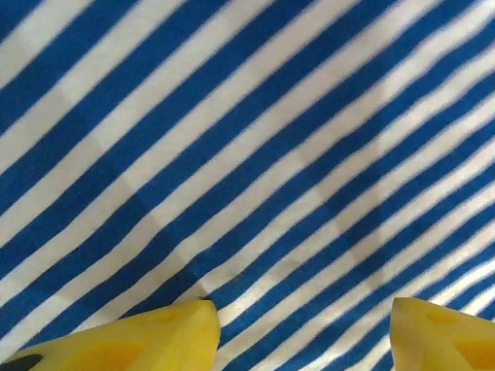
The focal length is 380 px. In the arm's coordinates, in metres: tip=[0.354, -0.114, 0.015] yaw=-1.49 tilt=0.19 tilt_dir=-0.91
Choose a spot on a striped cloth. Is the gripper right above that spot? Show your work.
Striped cloth: pixel (300, 134)
Where the gripper would land: (297, 309)
Gap right in the image ≈ 0.000 m
Gap up in the image ≈ 0.045 m
Image right, in the arm's axes = (cos(yaw), sin(yaw)) = (cos(-1.49), sin(-1.49)) = (0.081, -0.997)
Image up, in the arm's axes = (-sin(yaw), cos(yaw)) = (0.997, 0.081)
Move = gap right × image right + gap up × image up = 0.000 × (0.081, -0.997) + 0.045 × (0.997, 0.081) = (0.045, 0.004) m
New position = tip + move = (0.354, -0.114) + (0.045, 0.004) = (0.399, -0.110) m
Length of the move = √(0.045² + 0.004²) = 0.045 m
Lined up (within 0.02 m)? 0.045 ≥ 0.02, so no
